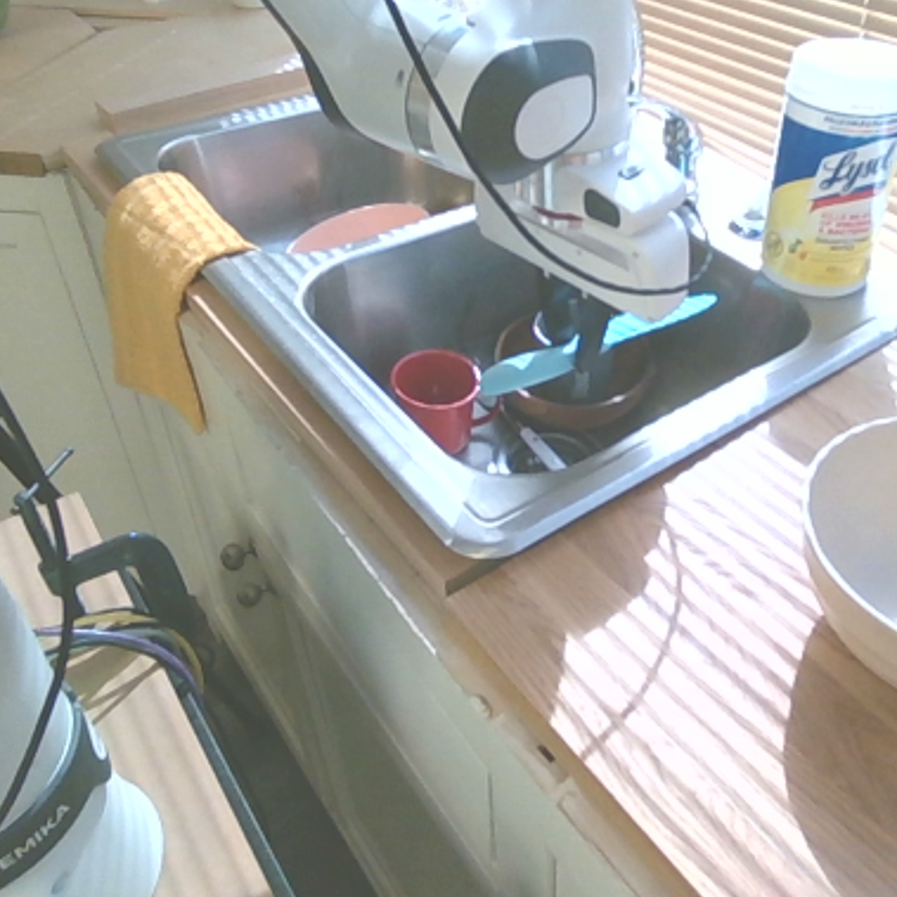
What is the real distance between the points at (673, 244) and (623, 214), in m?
0.051
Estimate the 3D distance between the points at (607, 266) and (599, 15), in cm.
18.0
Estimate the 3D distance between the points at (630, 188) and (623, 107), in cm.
5.5
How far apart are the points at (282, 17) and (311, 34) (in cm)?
1.9
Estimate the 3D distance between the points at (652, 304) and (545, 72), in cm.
19.2
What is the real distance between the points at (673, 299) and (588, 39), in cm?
19.4
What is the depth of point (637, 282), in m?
0.662
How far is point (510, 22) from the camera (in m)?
0.541
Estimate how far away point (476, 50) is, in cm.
53.1
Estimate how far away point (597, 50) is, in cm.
58.4
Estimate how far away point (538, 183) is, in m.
0.650
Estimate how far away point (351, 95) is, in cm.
58.5
